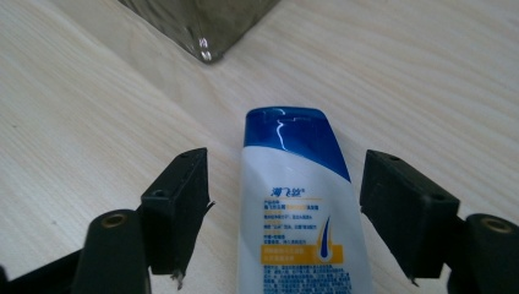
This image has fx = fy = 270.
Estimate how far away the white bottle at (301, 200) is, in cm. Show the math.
Physical span ~ 4.8 cm
Edge pixels: (241, 200), (355, 200)
Apparent span = 355 - 241 = 114 px
Distance from the camera = focal length * physical span / apparent span = 270 * 4.8 / 114 = 11.4 cm
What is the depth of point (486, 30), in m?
0.188
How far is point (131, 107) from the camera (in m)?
0.165
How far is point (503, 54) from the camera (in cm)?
18.2
